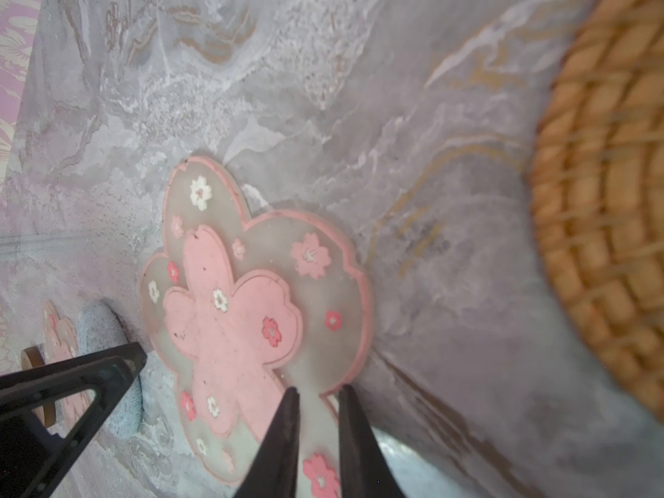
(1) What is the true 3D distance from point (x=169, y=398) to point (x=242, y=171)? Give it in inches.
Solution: 5.9 inches
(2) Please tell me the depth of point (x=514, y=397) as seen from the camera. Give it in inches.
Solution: 2.8 inches
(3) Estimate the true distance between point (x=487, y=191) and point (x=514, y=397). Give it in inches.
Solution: 1.8 inches
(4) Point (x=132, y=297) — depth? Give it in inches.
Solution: 7.2 inches
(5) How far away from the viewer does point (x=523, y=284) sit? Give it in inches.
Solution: 2.6 inches
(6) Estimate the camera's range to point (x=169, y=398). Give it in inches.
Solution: 6.8 inches
